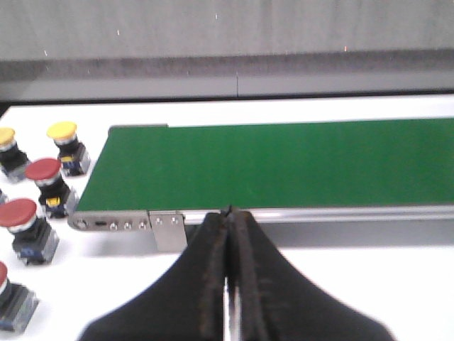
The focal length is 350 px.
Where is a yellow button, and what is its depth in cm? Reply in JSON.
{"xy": [62, 131], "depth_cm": 45.2}
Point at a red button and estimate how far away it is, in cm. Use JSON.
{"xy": [45, 168], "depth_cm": 39.5}
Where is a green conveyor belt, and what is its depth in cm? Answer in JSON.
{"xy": [372, 163], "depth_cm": 38.9}
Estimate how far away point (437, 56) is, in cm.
56.6
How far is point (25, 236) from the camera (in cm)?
35.8
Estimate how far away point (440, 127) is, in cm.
43.5
